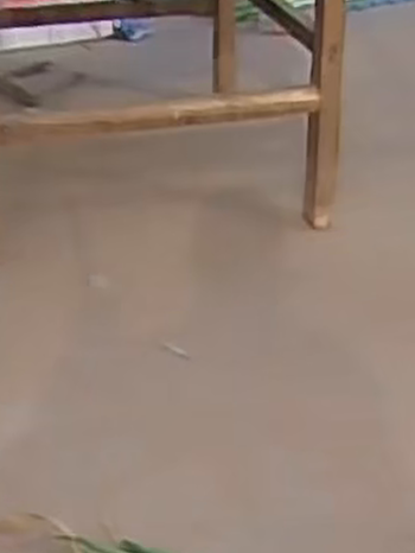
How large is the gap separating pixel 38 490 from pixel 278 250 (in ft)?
2.222

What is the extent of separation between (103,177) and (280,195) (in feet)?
1.165

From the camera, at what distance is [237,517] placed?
1.103 m

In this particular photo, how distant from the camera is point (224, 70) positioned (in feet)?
6.992

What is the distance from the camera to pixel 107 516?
109.5cm

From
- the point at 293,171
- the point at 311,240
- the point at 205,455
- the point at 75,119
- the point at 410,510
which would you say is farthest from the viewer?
the point at 293,171

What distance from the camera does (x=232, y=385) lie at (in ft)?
4.169

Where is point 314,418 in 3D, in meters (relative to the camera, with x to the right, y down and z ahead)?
(0.144, 0.190, 1.200)

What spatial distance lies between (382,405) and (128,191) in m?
0.790

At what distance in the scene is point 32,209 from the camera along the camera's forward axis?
173.0 cm

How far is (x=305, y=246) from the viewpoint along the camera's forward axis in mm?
1609

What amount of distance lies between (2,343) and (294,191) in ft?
2.200

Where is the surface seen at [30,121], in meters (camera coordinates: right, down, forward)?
(-0.288, -0.250, 1.468)

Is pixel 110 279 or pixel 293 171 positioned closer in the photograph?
pixel 110 279

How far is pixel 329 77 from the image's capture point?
150.9 cm

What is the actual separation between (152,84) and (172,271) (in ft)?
2.565

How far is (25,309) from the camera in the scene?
4.828 feet

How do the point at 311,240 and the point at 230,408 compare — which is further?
the point at 311,240

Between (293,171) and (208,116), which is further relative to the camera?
(293,171)

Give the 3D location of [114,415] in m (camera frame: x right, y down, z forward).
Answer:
(-0.128, 0.192, 1.220)

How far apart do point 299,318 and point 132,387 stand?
304mm

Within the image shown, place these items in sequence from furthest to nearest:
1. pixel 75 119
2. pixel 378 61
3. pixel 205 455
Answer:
1. pixel 378 61
2. pixel 75 119
3. pixel 205 455

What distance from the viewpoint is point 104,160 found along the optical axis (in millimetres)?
1847
